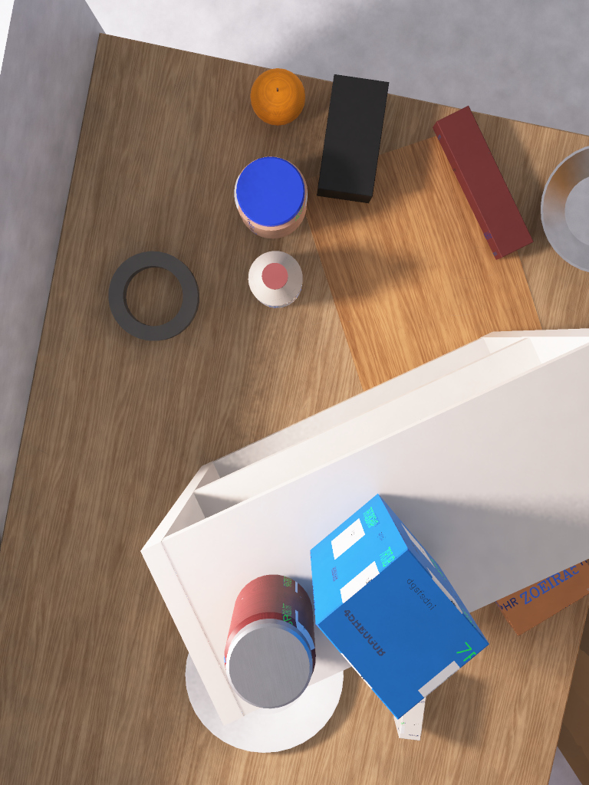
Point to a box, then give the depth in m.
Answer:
(482, 182), 1.241 m

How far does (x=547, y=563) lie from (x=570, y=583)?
0.49 m

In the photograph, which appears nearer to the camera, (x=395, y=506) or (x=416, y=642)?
(x=416, y=642)

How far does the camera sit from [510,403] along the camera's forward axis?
77.4cm

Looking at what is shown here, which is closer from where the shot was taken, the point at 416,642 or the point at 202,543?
the point at 416,642

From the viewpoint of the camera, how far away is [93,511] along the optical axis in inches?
51.27

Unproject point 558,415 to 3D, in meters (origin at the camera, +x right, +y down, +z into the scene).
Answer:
(0.205, 0.018, 0.774)

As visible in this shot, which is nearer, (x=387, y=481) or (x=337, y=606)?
(x=337, y=606)

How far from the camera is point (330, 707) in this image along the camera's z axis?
129.7cm

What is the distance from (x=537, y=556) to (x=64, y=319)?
73.9 centimetres

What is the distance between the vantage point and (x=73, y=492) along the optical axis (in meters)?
1.30

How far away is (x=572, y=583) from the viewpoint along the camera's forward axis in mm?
1242

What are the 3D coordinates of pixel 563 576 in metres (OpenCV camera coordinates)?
(0.335, 0.230, 1.241)

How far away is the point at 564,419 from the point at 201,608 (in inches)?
12.56

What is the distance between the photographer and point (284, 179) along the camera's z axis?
3.797ft

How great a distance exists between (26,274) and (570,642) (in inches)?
32.88

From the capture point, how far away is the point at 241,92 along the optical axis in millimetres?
1273

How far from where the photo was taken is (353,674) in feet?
4.31
